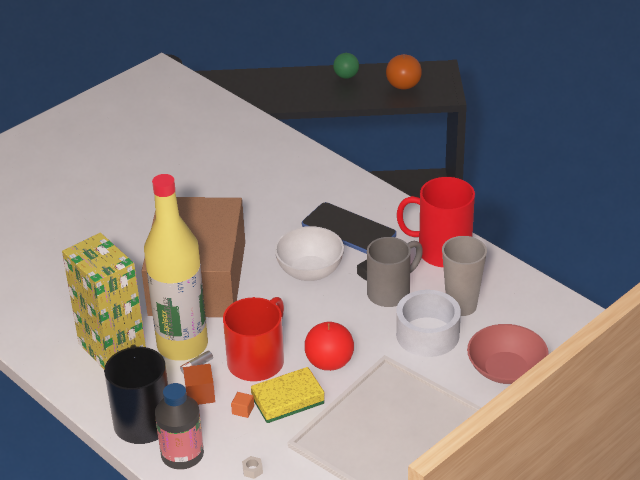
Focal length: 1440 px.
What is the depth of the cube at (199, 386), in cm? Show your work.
Real span ≈ 5.5 cm
Opposite edges: (196, 365), (202, 403)
Apparent span = √((202 - 196)² + (403 - 365)²) = 38 px
Distance from the camera = focal length · real span / apparent span = 1440 · 5.5 / 38 = 208.4 cm
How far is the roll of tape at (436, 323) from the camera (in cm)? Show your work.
Real span ≈ 9.1 cm
Opposite edges: (396, 323), (459, 323)
Apparent span = 459 - 396 = 63 px
Distance from the camera = focal length · real span / apparent span = 1440 · 9.1 / 63 = 208.0 cm
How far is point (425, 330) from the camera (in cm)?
206.5
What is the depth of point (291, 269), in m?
2.188
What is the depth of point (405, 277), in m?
2.154
